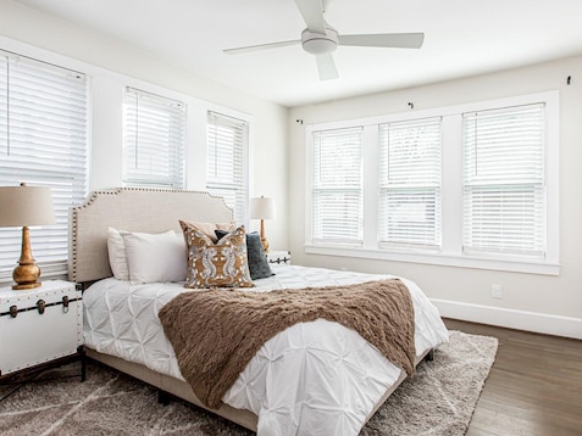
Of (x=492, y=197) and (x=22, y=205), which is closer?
(x=22, y=205)

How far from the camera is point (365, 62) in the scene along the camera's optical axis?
3.72 m

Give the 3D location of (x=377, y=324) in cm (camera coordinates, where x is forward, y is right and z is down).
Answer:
(216, 49, 60)

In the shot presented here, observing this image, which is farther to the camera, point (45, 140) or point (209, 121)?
point (209, 121)

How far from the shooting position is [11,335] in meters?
2.40

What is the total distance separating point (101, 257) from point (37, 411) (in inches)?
46.0

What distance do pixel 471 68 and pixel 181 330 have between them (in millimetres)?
3657

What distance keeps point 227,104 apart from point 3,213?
267 centimetres

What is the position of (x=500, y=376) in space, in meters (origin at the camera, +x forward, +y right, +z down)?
(2.74, 1.52, 1.15)

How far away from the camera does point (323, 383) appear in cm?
170

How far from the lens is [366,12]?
2.76 metres

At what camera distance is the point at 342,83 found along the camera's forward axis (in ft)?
14.3

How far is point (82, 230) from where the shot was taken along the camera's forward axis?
305cm

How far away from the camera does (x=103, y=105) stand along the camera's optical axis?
331 centimetres

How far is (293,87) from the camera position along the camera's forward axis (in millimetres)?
4518

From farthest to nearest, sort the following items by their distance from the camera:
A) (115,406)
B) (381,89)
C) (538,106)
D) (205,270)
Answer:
(381,89) > (538,106) > (205,270) > (115,406)

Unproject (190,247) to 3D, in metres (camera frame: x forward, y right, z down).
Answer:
(2.93, -0.75, 0.22)

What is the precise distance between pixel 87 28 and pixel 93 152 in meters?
1.01

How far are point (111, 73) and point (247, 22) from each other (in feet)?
4.28

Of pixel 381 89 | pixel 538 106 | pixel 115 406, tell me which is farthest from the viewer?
pixel 381 89

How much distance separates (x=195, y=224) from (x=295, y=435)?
2.01m

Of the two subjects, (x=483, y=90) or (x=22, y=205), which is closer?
(x=22, y=205)

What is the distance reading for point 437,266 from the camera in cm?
431
